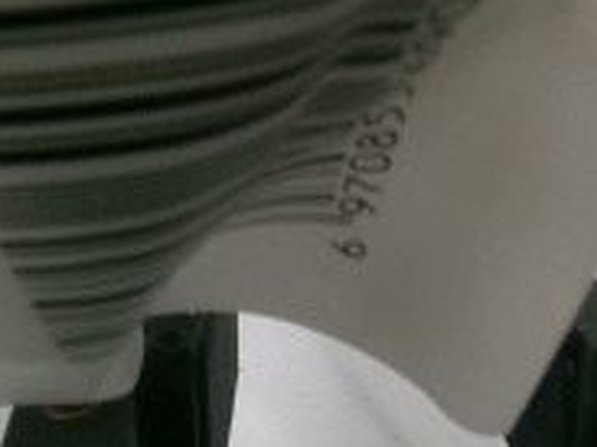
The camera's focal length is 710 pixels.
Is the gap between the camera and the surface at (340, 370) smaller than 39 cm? yes
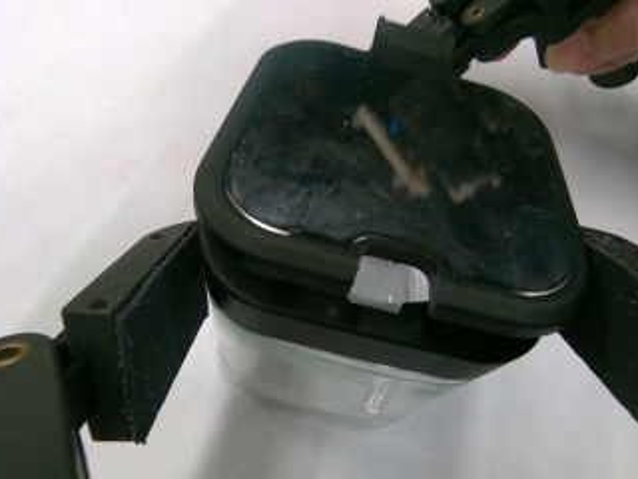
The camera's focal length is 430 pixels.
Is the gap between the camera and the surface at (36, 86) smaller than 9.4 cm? no
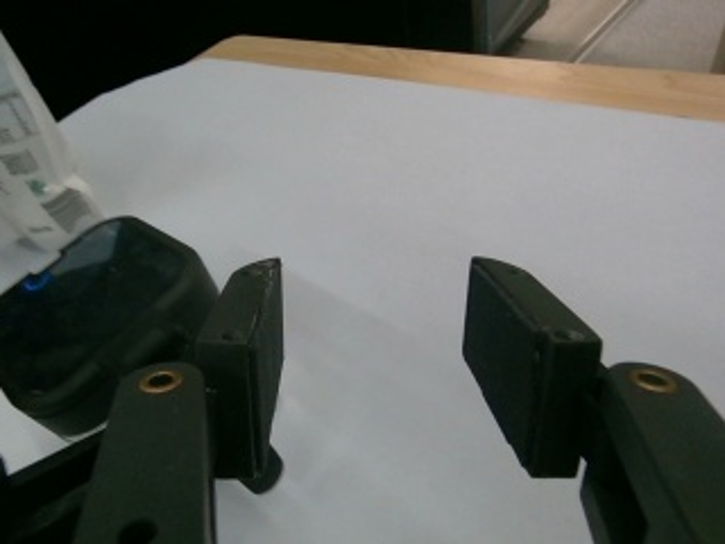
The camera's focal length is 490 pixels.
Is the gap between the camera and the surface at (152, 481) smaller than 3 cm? no
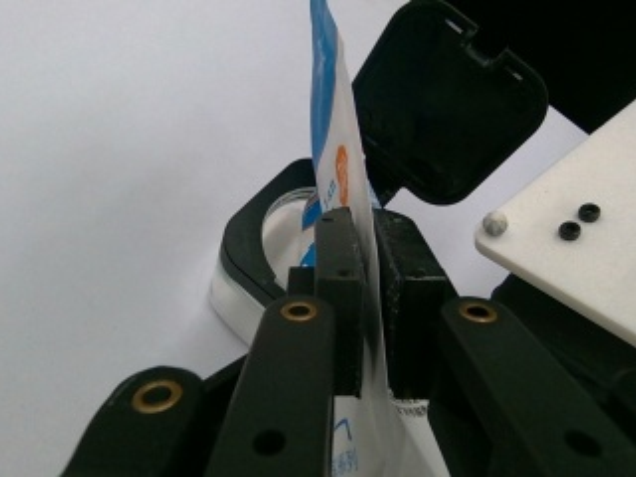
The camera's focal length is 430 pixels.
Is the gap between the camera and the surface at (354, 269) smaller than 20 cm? yes
